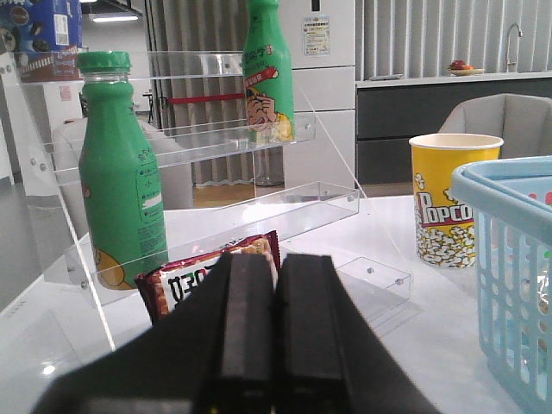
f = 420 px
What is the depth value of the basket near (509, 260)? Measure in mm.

about 339 mm

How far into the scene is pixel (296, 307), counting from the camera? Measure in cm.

about 8.6 cm

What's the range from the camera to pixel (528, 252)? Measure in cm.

about 31.6 cm

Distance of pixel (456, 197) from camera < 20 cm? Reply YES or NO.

NO

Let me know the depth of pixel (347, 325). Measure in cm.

about 8.1 cm

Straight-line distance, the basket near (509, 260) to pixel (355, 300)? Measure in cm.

about 23.2 cm

